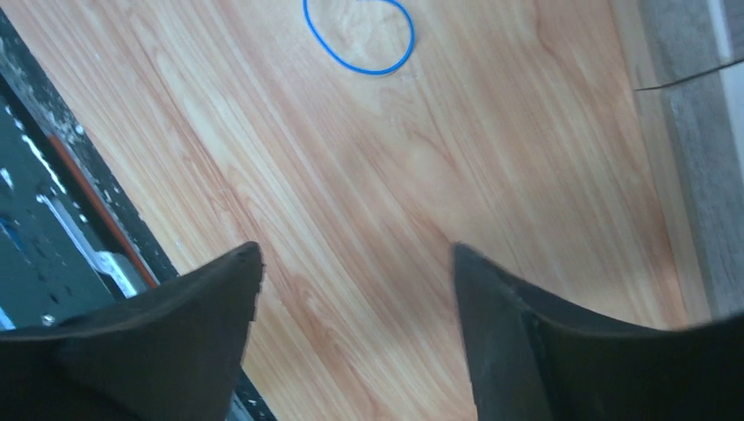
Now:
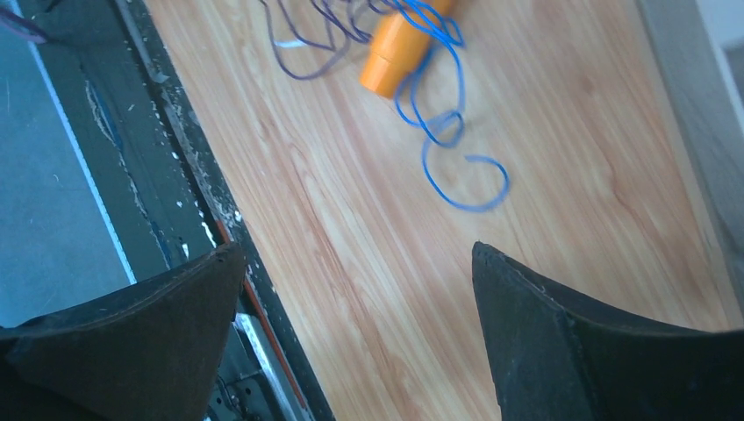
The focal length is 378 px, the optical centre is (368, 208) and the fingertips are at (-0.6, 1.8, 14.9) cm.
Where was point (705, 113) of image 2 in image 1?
out of view
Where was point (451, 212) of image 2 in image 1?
[346, 81]
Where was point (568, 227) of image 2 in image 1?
[488, 87]
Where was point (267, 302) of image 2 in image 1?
[136, 235]
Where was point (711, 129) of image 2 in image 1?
out of view
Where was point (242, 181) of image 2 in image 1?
[70, 71]
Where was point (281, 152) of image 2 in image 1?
[117, 23]
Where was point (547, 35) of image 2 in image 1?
out of view
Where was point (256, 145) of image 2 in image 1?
[80, 15]
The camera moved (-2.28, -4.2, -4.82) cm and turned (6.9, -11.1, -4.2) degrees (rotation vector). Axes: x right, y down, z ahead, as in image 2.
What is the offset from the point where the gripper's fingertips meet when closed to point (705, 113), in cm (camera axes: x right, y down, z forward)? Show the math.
Same point in image 1: out of view, so can't triangulate
Depth ≈ 16.6 cm
Right of the camera ≈ 15.0 cm
Down from the camera ≈ -4.2 cm
From the fingertips = (right, down, depth) - fingertips = (15.0, -4.2, 16.6) - (-0.6, 1.8, 14.9) = (15.6, -6.0, 1.7) cm
Would the fingertips close on that exact spot? no
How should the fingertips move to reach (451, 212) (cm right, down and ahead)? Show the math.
Same point in image 1: (346, 81)
Lens distortion: small
Corrected for the turn = (346, 81) rotated by (-6.9, 11.1, 4.2) degrees = (427, 130)
Disparity in y = 130 - 212 = -82 px
Pixels from centre = 130 - 208 = -78 px
Depth = (focal length × move down - pixels from centre × move ahead) / disparity = (378 × (-4.2) - (-78) × (-4.82)) / (-82) = (-1587.6 - 375.96) / (-82) = -1963.56 / (-82) = 23.9 cm
Right of the camera = (x - centre x) × depth / focal length = (451 - 368) × 23.9 / 378 = 5.2 cm
Down from the camera = (y - centre y) × depth / focal length = (212 - 208) × 23.9 / 378 = 0.3 cm
From the fingertips = (right, down, depth) - fingertips = (5.2, 0.3, 23.9) - (-0.6, 1.8, 14.9) = (5.8, -1.5, 9.0) cm
Would the fingertips close on that exact spot? no
